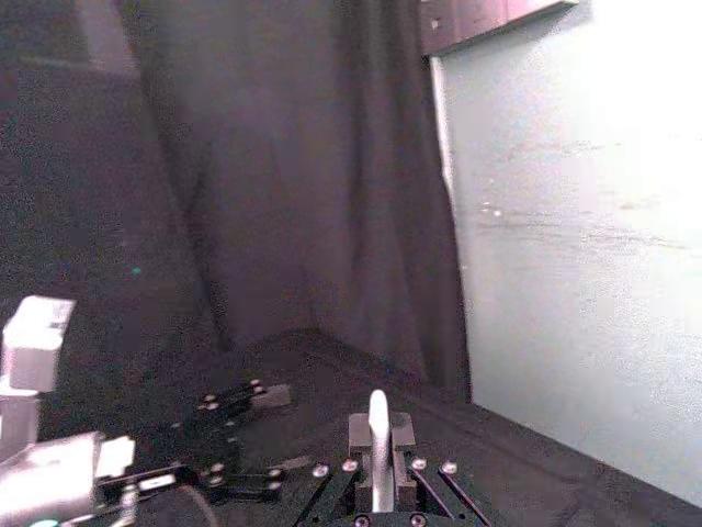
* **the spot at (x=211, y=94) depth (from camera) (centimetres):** 66.7
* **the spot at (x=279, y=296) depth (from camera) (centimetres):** 78.1
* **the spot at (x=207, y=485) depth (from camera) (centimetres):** 30.8
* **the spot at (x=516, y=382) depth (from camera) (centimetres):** 83.1
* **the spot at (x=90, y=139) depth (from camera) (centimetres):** 60.5
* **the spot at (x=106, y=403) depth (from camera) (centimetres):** 66.8
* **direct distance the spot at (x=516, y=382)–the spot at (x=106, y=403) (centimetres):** 71.8
